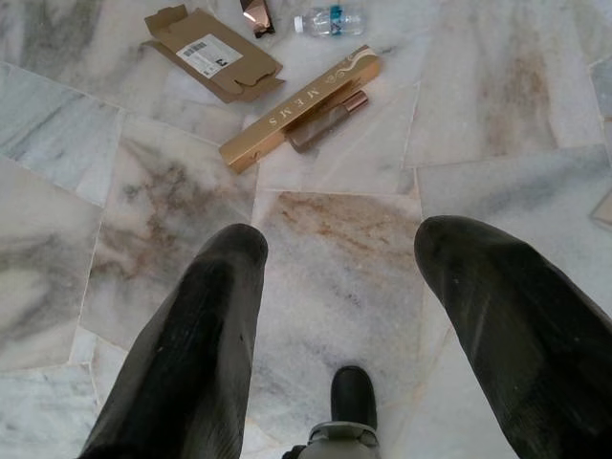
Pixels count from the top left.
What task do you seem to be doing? Possibly picking up items scattered on the floor.
I'm checking: the spot at pixel [378, 396] further than 28 centimeters from the camera? yes
Could you figure out which of the spot at pixel [175, 240] and the spot at pixel [432, 349] is farther away? The spot at pixel [175, 240] is farther.
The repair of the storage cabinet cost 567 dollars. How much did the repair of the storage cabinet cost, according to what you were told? 567 dollars
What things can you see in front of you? I can see a flattened brown cardboard package, a long gold box, a brownish tube-like item, a clear plastic bottle and a shiny coppery item on a marble floor, with dark gripper fingers in front.
Depth to the long gold box at [298, 107], please. A rough figure will do. I'd estimate 74 centimeters.
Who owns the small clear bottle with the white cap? I can't tell from the photo who owns it.
